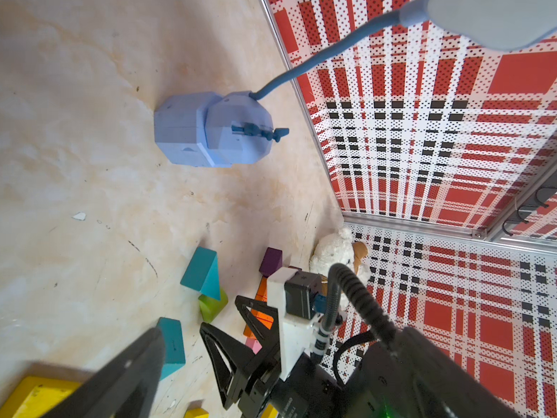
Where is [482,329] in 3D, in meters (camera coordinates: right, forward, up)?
(0.592, 0.697, -0.327)

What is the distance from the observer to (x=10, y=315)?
0.480 feet

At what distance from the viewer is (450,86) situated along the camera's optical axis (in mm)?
398

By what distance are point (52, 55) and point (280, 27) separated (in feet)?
1.17

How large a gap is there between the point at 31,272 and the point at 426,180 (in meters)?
0.75

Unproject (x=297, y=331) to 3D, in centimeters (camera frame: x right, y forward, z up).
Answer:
(1.8, 22.4, -10.6)

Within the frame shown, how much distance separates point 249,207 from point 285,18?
0.986 feet

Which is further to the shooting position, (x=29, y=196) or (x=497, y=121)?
(x=497, y=121)

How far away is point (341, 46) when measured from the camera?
13.5 centimetres

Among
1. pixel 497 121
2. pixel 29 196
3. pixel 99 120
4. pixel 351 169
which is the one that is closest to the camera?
pixel 29 196

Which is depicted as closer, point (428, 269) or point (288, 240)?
point (288, 240)

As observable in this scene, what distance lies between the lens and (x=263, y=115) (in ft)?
0.61

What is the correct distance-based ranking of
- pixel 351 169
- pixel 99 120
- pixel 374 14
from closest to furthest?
1. pixel 99 120
2. pixel 374 14
3. pixel 351 169

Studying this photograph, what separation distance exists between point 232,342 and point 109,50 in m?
0.26

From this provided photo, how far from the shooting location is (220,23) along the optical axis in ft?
0.86

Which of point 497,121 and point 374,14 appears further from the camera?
point 497,121

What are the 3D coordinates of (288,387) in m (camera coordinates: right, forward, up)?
(0.009, 0.231, -0.159)

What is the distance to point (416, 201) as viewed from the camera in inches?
29.32

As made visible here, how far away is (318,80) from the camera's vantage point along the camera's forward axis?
483 millimetres

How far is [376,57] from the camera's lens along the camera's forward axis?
0.40 meters

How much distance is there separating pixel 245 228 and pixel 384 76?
35.2 centimetres

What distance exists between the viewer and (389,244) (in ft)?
2.89

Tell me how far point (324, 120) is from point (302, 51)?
17.5 cm
